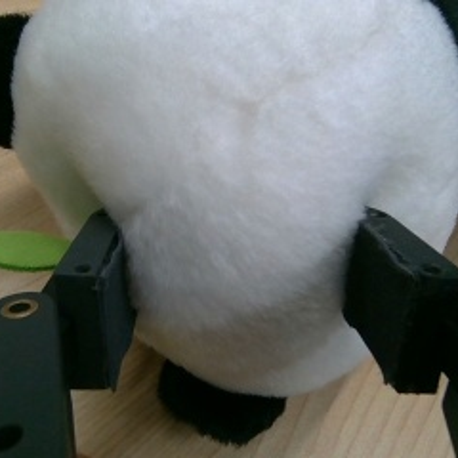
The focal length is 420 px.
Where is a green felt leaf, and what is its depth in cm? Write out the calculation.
Location: (8, 250)
Edges: (8, 231), (8, 268)
Span in the image = 268 - 231 = 37 px
Physical span ≈ 1.4 cm
Distance = focal length · physical span / span in the image = 420 · 1.4 / 37 = 15.9 cm
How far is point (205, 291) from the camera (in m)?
0.079
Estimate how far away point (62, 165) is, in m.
0.088
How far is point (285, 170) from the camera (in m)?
0.072
